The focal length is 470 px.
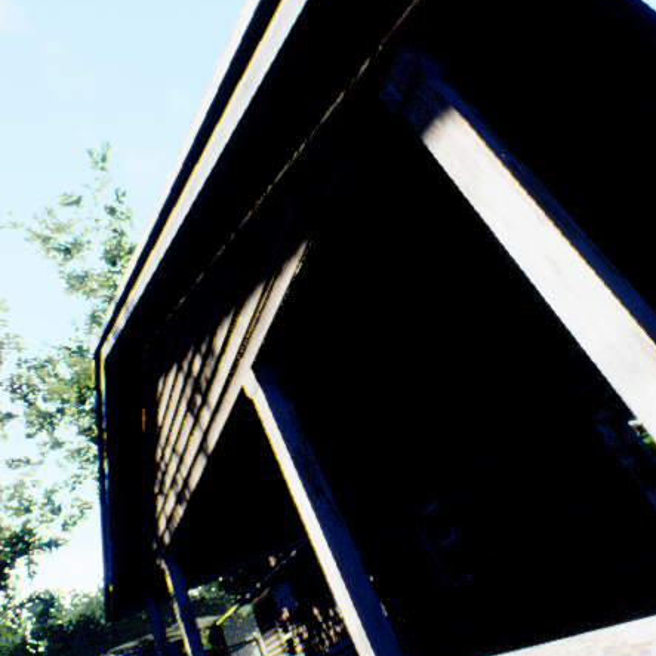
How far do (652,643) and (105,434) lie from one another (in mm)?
6958

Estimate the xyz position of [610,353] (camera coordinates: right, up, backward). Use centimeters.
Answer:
(94, -8, -148)

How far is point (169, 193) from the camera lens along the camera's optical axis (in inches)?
125

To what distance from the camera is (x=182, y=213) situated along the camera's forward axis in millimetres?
3261

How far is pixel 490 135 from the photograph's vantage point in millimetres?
1970

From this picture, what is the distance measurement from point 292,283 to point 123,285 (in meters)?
2.06

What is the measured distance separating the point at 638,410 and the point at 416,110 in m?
1.55

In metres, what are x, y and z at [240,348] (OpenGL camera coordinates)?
(-0.71, -0.18, -4.04)

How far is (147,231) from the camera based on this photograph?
368 centimetres

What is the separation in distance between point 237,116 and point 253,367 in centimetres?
197

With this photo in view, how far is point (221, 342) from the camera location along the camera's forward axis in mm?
4385

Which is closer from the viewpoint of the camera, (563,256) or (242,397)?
(563,256)

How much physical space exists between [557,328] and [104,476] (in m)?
7.08

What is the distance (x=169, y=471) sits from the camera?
21.1 feet

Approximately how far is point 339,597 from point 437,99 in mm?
3002

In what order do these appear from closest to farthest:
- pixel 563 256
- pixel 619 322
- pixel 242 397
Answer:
pixel 619 322, pixel 563 256, pixel 242 397

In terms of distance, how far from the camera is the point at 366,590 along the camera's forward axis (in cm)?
305

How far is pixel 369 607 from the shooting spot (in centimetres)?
298

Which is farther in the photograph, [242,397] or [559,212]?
[242,397]

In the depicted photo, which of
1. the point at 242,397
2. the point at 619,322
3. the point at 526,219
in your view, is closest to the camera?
the point at 619,322

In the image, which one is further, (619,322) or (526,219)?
(526,219)

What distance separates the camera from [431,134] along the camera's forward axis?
6.84 ft

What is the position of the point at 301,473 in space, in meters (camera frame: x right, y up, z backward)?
(-0.19, -1.07, -3.44)
